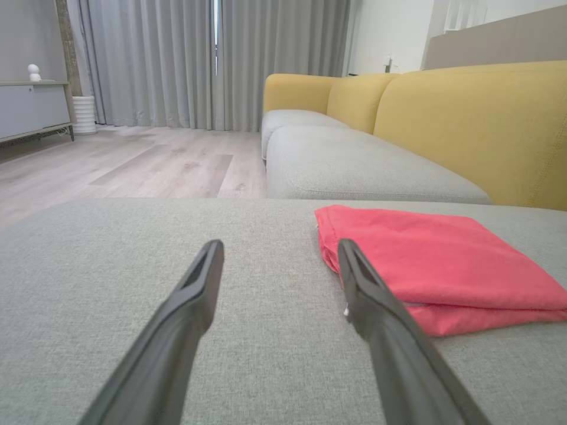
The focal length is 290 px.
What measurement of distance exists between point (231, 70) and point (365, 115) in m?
2.253

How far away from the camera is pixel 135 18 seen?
10.331 feet

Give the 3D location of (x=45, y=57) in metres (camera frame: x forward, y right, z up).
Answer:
(2.564, -2.184, 1.427)

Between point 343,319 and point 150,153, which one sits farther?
point 150,153

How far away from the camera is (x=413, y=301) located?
0.228m

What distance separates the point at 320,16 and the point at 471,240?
373.0 cm

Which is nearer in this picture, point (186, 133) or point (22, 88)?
point (22, 88)

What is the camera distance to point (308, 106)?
275.5 cm

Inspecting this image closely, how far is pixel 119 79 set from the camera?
335.8 centimetres

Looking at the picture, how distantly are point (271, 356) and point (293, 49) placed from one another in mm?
3752

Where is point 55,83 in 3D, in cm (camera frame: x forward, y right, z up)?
(227.0, -183.7, 104.6)

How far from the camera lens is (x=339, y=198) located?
2.238 ft

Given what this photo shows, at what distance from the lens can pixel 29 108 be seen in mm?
1995

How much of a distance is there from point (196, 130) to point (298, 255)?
352.1cm

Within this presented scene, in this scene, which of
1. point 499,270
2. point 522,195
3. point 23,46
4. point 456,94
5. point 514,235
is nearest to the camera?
point 499,270

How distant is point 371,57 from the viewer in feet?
8.461

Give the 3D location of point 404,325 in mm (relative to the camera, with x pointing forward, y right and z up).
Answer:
(67, 29, -27)

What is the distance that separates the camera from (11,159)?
190.7cm

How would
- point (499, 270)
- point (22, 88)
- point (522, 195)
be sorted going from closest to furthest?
point (499, 270) < point (522, 195) < point (22, 88)

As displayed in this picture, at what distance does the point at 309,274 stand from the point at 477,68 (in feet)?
3.564

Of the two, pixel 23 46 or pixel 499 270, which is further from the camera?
pixel 23 46

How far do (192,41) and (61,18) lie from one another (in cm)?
124.2

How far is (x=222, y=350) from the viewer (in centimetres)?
19.9
